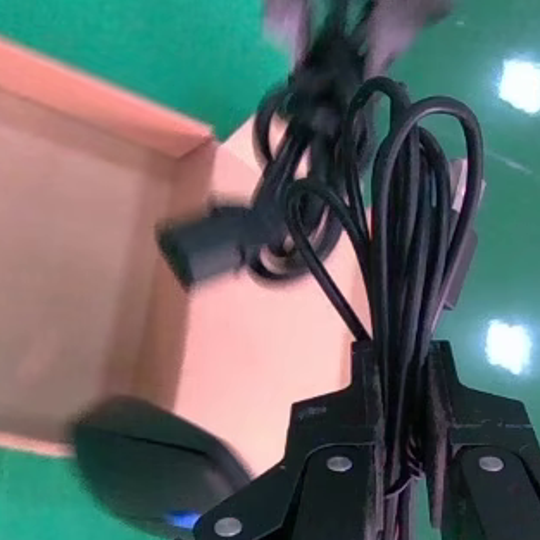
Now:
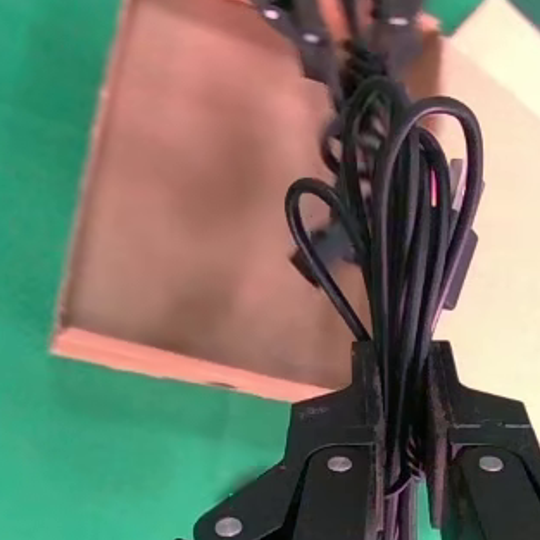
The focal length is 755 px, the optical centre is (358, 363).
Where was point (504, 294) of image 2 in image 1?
[299, 350]
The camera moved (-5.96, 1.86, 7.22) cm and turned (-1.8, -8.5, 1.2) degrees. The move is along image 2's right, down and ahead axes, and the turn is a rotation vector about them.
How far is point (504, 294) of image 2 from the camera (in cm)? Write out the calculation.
Match in image 1: (299, 350)
Lens distortion: small
With the camera's turn undone = (299, 350) rotated by (1.8, 8.5, -1.2) degrees = (411, 326)
Disparity in x = 411 - 504 = -93 px
Pixels from centre = 411 - 358 = 53 px
Depth = (focal length · move right - pixels from centre · move ahead) / disparity = (755 · (-5.96) - 53 · 7.22) / (-93) = (-4499.8 - 382.66) / (-93) = -4882.46 / (-93) = 52.5 cm
